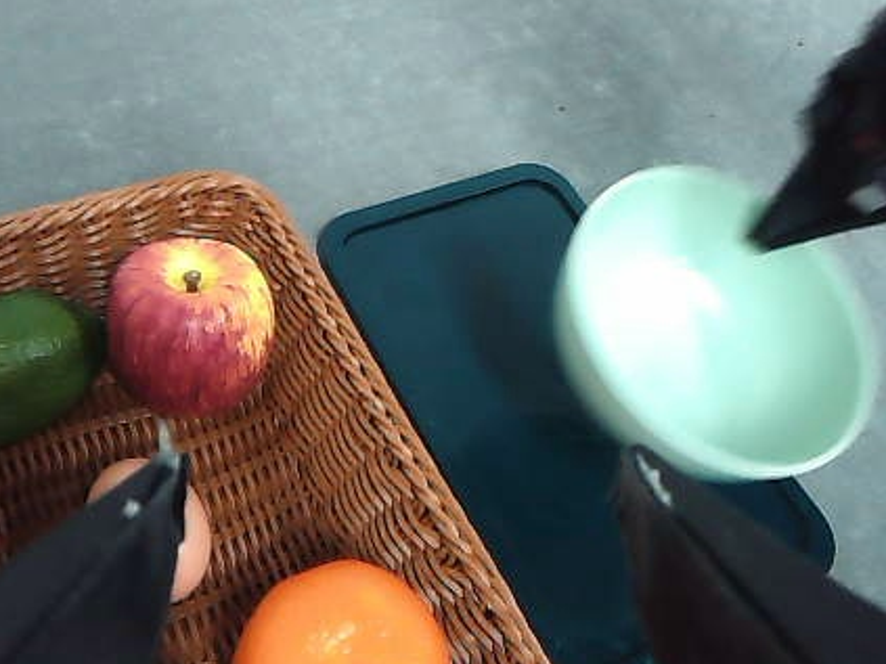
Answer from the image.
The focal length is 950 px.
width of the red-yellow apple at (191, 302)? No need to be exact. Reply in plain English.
7cm, roughly.
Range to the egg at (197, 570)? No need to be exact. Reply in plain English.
About 36cm from the camera.
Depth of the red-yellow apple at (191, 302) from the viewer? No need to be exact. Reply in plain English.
About 38cm from the camera.
